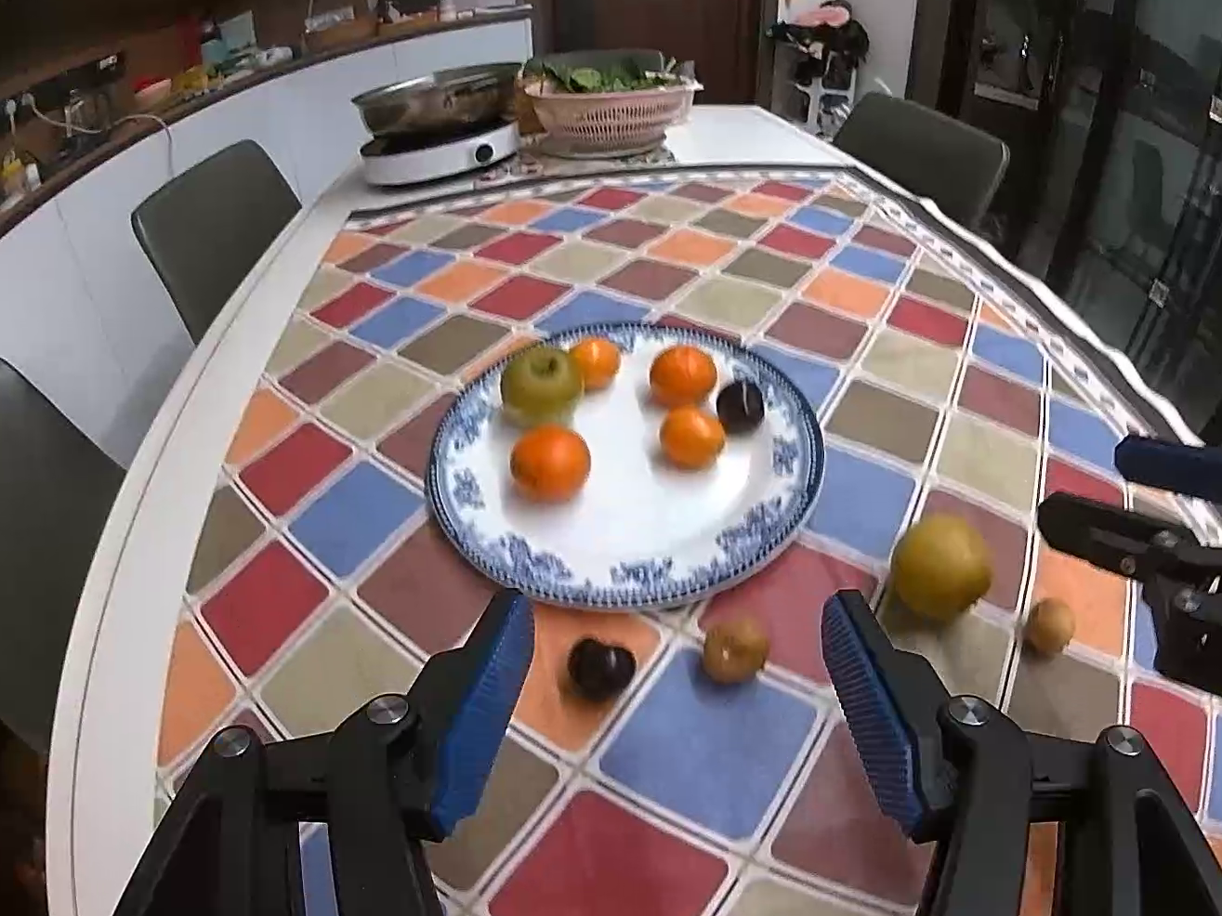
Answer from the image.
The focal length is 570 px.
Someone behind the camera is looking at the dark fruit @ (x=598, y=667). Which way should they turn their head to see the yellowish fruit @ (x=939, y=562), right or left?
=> right
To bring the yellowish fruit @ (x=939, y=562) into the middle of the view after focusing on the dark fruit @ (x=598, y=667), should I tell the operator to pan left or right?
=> right
